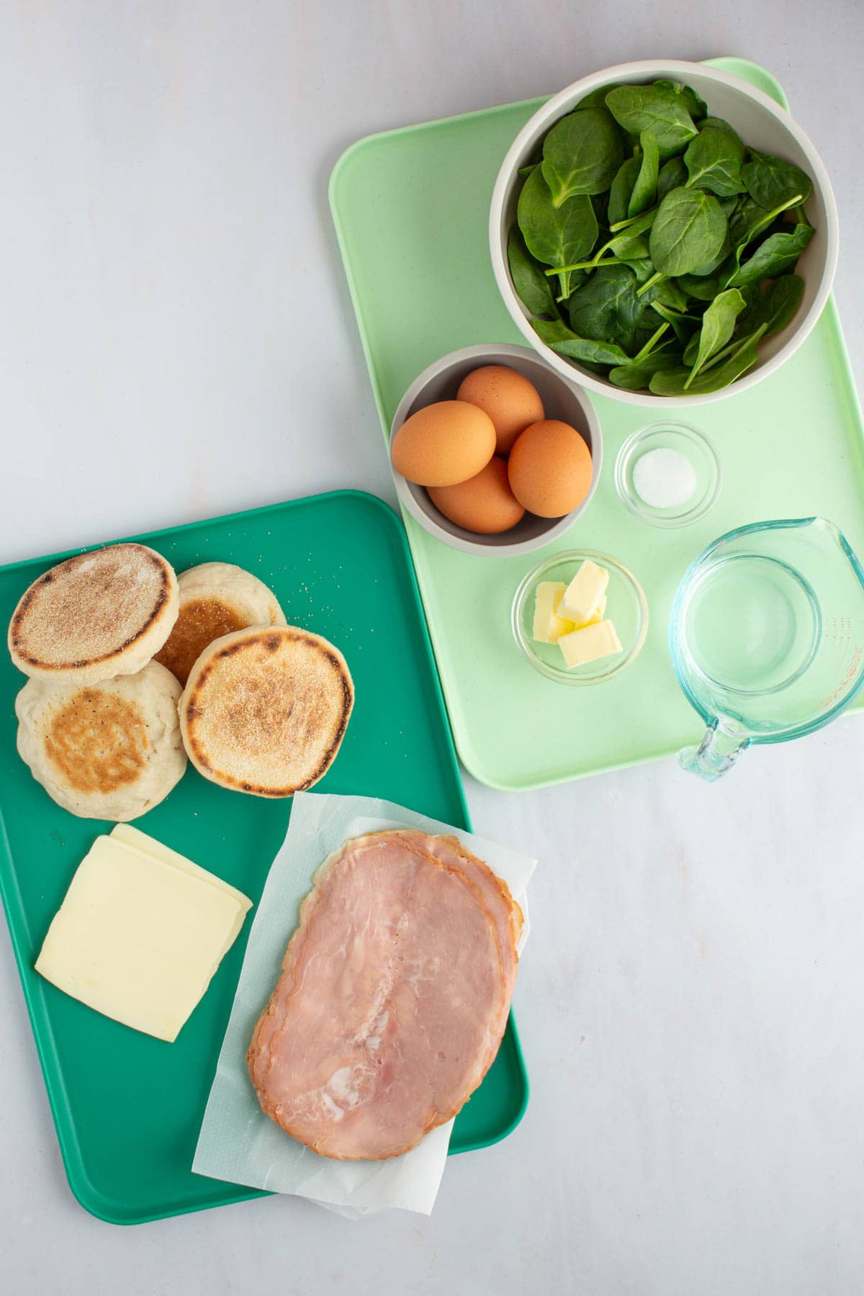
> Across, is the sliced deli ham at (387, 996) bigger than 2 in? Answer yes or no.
yes
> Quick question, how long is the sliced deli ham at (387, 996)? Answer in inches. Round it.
I'd guess 7 in.
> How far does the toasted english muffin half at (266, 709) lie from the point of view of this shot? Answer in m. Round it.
The camera is 0.61 m from the toasted english muffin half at (266, 709).
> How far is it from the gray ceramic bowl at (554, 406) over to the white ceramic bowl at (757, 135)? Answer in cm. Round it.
Somewhere around 17 cm.
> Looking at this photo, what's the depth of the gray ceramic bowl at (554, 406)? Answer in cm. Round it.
Somewhere near 61 cm.
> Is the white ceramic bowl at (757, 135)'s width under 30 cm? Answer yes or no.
yes
